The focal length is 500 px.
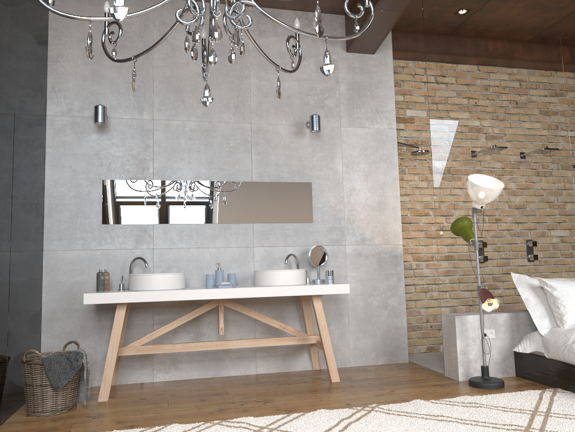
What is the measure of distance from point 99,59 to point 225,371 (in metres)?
2.90

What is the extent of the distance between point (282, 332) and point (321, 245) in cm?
86

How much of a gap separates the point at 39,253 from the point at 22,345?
77 cm

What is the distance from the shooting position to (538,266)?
436 centimetres

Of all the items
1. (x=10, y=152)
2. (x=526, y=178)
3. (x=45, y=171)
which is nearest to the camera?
(x=10, y=152)

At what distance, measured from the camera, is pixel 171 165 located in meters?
4.36

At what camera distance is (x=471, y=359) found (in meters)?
3.89

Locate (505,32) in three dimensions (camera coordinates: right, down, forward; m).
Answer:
(1.99, -1.67, 4.55)

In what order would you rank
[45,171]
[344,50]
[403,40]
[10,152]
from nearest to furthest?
[10,152]
[45,171]
[344,50]
[403,40]

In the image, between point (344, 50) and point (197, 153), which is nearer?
point (197, 153)

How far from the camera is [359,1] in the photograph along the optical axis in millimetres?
4514

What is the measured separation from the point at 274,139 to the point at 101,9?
1.89 m

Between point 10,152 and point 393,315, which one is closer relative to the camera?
point 10,152

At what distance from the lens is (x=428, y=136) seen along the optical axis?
5.44 meters

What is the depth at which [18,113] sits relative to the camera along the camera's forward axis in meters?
3.41

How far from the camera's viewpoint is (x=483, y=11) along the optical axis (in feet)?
14.8

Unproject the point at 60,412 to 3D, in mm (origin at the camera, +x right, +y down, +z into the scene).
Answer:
(-1478, 1273, 3239)

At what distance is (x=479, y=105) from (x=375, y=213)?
52.2 inches

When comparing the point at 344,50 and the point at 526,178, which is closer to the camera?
the point at 526,178

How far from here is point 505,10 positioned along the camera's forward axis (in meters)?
4.57

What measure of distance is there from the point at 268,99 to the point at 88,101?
1.57m

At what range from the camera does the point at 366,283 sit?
4.65 metres

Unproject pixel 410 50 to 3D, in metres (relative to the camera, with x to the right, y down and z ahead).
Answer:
(1.30, -1.74, 5.27)
